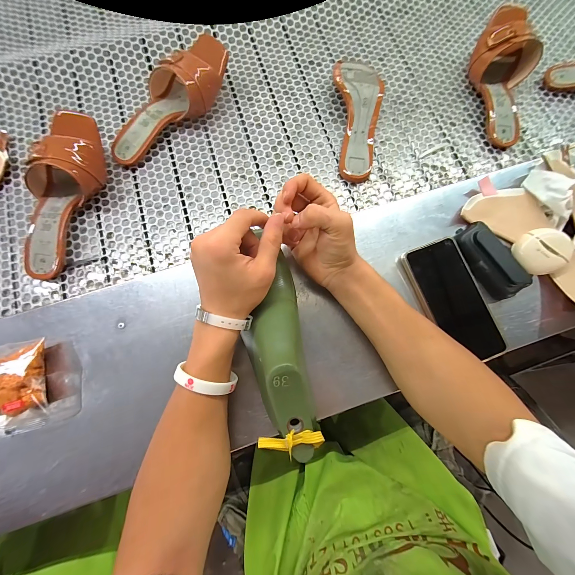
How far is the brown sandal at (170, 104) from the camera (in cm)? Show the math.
Edges: (113, 142), (228, 58)
Real span: about 22.2 cm
Apparent span = sqrt((228 - 113)^2 + (142 - 58)^2) = 142 px
Focal length: about 240 px
Distance from the camera = focal length * real span / apparent span = 240 * 22.2 / 142 = 37.5 cm
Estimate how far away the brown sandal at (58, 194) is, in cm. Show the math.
Edges: (58, 111), (58, 274)
Real span: about 23.7 cm
Apparent span = 274 - 111 = 163 px
Distance from the camera = focal length * real span / apparent span = 240 * 23.7 / 163 = 34.9 cm
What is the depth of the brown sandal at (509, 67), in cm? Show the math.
Edges: (526, 9), (489, 143)
Real span: about 22.8 cm
Apparent span = sqrt((526 - 489)^2 + (143 - 9)^2) = 139 px
Distance from the camera = focal length * real span / apparent span = 240 * 22.8 / 139 = 39.4 cm
